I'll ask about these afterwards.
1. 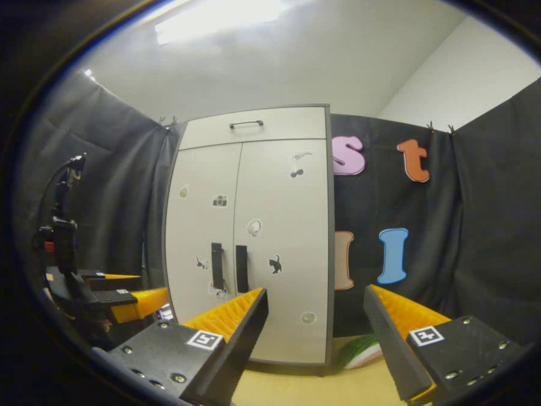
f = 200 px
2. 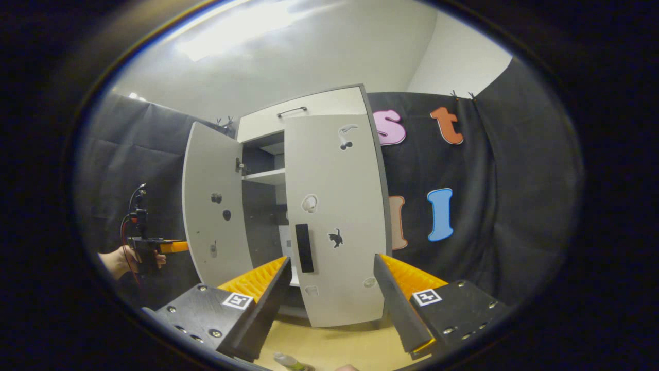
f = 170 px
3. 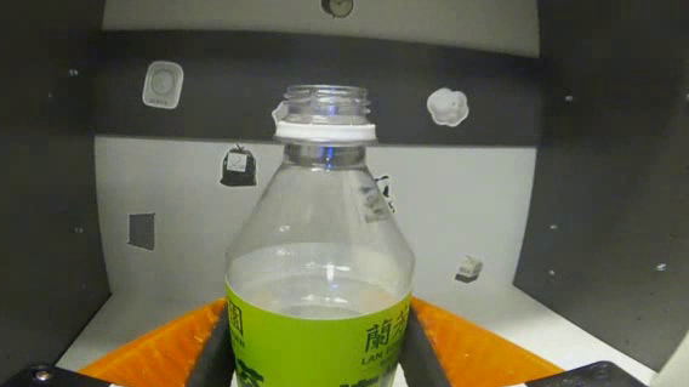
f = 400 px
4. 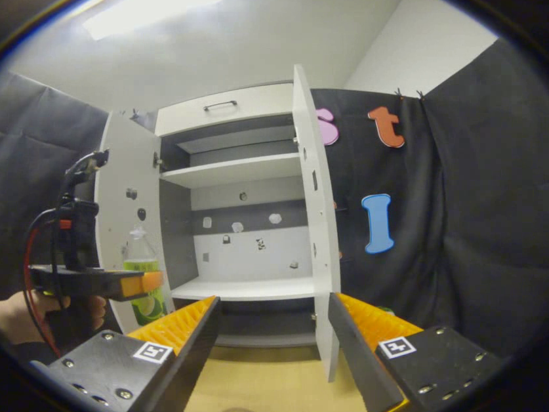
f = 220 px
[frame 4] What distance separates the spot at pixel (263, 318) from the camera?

about 802 mm

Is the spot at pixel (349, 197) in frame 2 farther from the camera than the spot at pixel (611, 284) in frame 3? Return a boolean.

true

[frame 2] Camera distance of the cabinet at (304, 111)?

about 535 mm

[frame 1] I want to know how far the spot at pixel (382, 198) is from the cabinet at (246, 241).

about 666 mm

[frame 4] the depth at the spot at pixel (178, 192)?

about 773 mm

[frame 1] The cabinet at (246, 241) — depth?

about 525 mm

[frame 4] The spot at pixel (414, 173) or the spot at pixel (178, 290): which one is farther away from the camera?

the spot at pixel (414, 173)

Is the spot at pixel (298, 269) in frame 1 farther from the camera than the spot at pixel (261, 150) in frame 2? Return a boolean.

false

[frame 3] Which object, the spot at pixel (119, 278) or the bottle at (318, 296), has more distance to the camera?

the spot at pixel (119, 278)

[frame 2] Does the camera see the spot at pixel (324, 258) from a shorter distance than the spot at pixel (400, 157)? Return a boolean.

true

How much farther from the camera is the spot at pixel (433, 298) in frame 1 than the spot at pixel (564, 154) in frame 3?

272 mm

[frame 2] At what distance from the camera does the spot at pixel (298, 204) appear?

about 443 mm

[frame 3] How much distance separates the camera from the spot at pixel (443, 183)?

about 397 mm

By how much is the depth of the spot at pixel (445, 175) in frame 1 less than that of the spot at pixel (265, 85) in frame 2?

882 mm

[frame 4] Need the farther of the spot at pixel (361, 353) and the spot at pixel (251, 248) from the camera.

the spot at pixel (251, 248)

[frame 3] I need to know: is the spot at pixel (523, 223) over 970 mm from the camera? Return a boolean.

false

